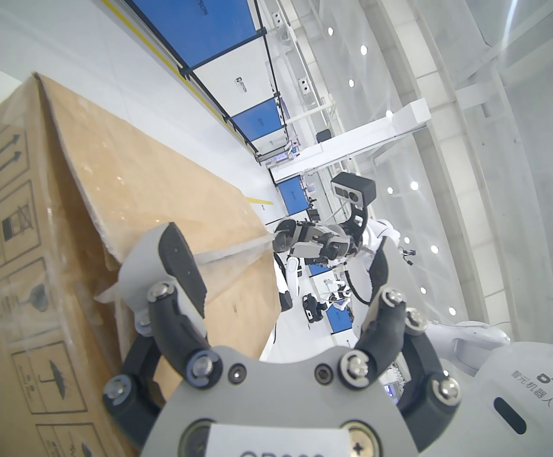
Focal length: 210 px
**Question:** depth from camera for the surface at (231, 339)
Give it in feet. Leave out the unit.
**Answer:** 0.6

**Question:** depth from camera for the surface at (225, 17)
Give it in feet. Leave out the unit.
**Answer:** 6.2

**Question:** depth from camera for the surface at (309, 157)
Give it in feet. Leave out the unit.
**Answer:** 17.9

**Question:** depth from camera for the box at (130, 182)
Give it in feet. Leave out the unit.
**Answer:** 0.4

**Question:** depth from camera for the surface at (433, 120)
Give it in feet. Leave out the unit.
**Answer:** 14.0

**Question:** depth from camera for the surface at (363, 72)
Give it in feet. Leave out the unit.
**Answer:** 16.7

